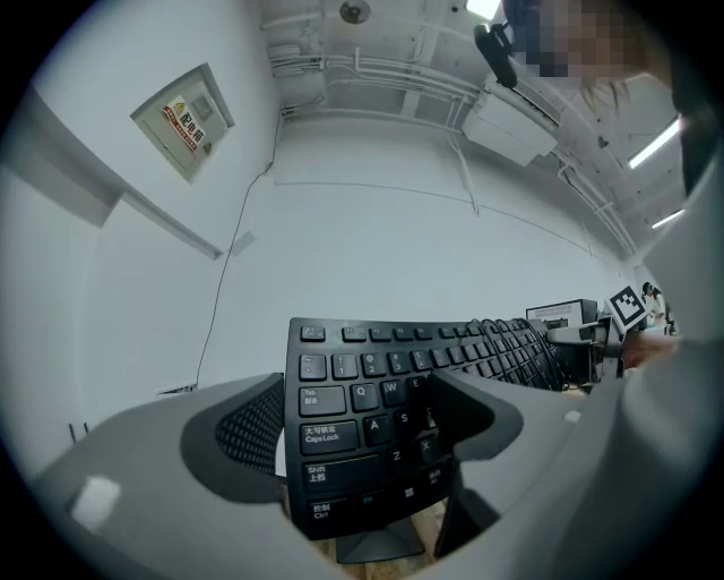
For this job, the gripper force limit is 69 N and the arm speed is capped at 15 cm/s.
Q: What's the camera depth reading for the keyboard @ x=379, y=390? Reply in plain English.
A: Relative to the camera, the keyboard @ x=379, y=390 sits at a depth of 3.3 inches.
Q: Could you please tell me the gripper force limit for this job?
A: The gripper force limit is 69 N.
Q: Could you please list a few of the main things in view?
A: Keyboard, gripper jaws, wall, ceiling pipes, lights
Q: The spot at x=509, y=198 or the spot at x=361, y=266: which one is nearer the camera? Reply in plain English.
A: Between the spot at x=509, y=198 and the spot at x=361, y=266, the one that comes first in depth is the spot at x=361, y=266.
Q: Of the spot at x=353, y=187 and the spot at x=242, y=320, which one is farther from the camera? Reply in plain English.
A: For the spot at x=242, y=320 versus the spot at x=353, y=187, the deeper object is the spot at x=353, y=187.
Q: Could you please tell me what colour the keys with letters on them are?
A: Black
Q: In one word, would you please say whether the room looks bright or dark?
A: Bright
